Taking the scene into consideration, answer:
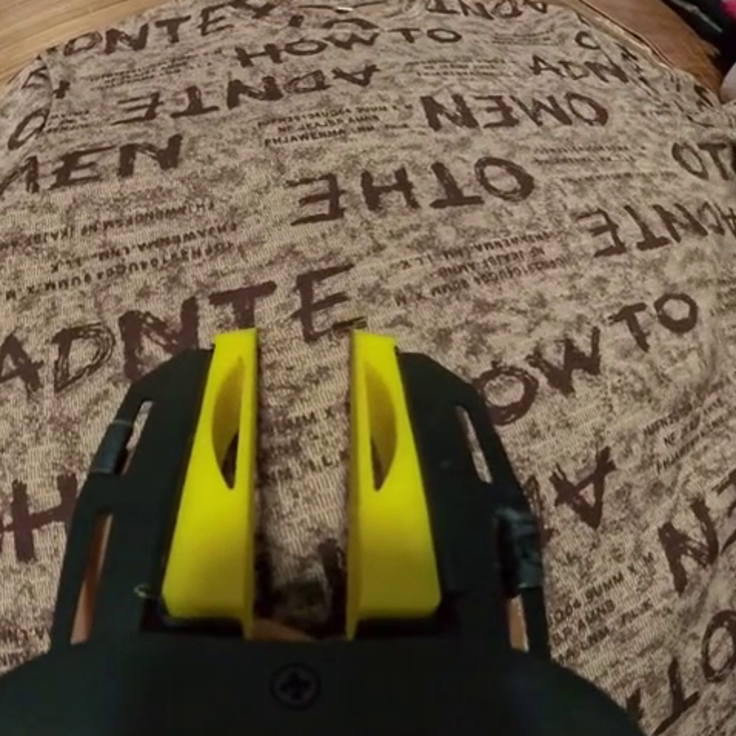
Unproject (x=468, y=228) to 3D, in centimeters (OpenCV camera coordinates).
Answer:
(6.2, -8.2, 25.1)

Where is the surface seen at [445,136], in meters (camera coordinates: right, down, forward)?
(0.059, -0.162, 0.281)

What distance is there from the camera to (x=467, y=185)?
10.44 inches

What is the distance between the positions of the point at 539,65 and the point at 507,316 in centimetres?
30.2

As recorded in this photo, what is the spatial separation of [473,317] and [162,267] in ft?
0.554

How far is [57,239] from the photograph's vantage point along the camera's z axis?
0.653ft

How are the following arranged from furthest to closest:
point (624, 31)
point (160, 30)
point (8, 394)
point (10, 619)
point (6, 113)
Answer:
point (624, 31) > point (160, 30) > point (6, 113) > point (8, 394) > point (10, 619)

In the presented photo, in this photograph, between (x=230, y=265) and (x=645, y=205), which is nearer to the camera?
(x=230, y=265)

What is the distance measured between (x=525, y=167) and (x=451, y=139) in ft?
0.184

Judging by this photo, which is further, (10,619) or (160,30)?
(160,30)

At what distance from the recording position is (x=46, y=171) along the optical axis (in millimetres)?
210

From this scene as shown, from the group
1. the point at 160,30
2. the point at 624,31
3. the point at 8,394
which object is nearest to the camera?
the point at 8,394

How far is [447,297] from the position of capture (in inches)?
9.08

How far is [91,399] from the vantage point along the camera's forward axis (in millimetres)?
178

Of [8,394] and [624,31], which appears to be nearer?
[8,394]

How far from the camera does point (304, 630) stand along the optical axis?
158mm

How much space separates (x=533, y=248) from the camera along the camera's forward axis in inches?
10.01

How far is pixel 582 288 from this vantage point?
25.0 centimetres

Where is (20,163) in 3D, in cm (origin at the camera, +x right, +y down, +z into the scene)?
(-22.6, -13.6, 20.6)

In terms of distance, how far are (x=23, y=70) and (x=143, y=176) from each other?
0.223 meters

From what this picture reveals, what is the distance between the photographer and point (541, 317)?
0.776 feet

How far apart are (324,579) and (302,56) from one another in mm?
378

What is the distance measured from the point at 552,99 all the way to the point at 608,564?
35.8 cm
